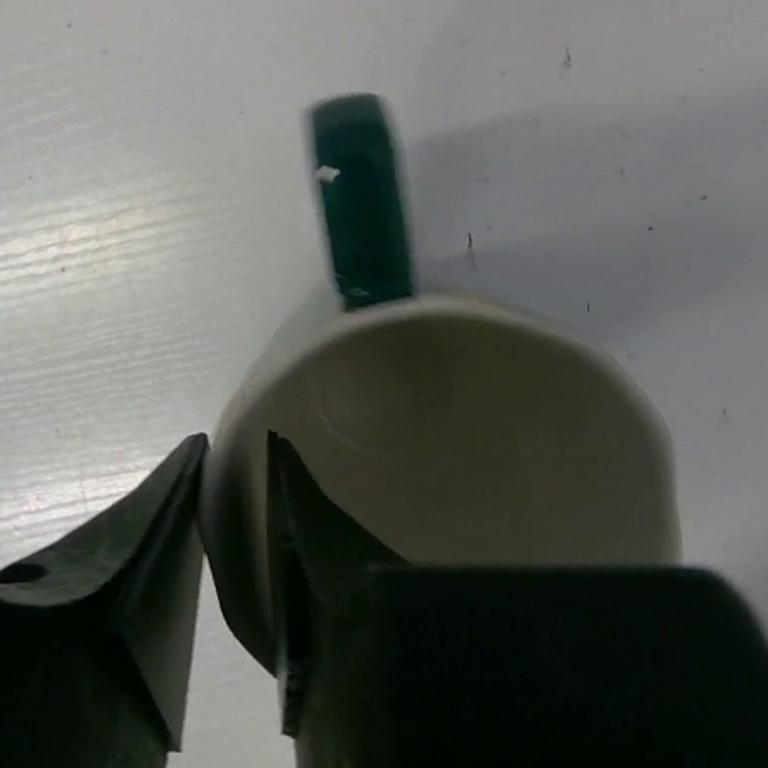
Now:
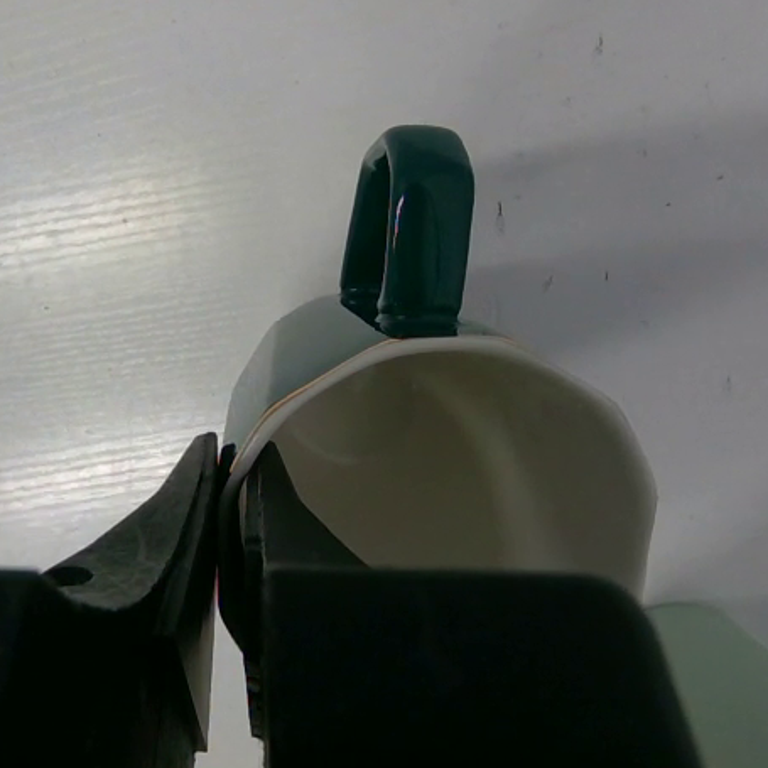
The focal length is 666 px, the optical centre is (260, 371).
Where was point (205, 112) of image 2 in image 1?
[144, 148]
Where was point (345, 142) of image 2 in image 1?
[298, 174]
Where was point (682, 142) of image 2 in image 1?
[663, 160]
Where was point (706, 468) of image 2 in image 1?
[707, 506]
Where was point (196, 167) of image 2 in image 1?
[138, 208]
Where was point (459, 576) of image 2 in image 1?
on the gripper
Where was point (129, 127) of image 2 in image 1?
[62, 168]
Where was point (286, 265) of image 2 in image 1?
[242, 310]
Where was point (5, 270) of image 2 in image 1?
out of view
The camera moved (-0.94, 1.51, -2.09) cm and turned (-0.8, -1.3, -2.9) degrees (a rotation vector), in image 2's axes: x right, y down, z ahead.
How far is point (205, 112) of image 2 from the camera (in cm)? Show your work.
Match in image 1: (144, 148)
Lens distortion: small
Corrected for the turn = (144, 148) rotated by (0.8, 1.3, 2.9) degrees = (171, 133)
Shift in x = 171 − 205 = -34 px
Pixels from centre = 171 − 260 = -89 px
Depth = (focal length × move right − pixels from centre × move ahead) ÷ shift = (666 × (-0.94) − (-89) × (-2.09)) ÷ (-34) = (-626.04 − 186.01) ÷ (-34) = -812.05 ÷ (-34) = 23.9 cm
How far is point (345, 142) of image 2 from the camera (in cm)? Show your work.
Match in image 1: (298, 174)
Lens distortion: small
Corrected for the turn = (298, 174) rotated by (0.8, 1.3, 2.9) degrees = (324, 166)
Shift in y = 166 − 142 = 24 px
Pixels from centre = 166 − 371 = -205 px
Depth = (focal length × move down − pixels from centre × move ahead) ÷ shift = (666 × 1.51 − (-205) × (-2.09)) ÷ 24 = (1005.66 − 428.45) ÷ 24 = 577.21 ÷ 24 = 24.1 cm
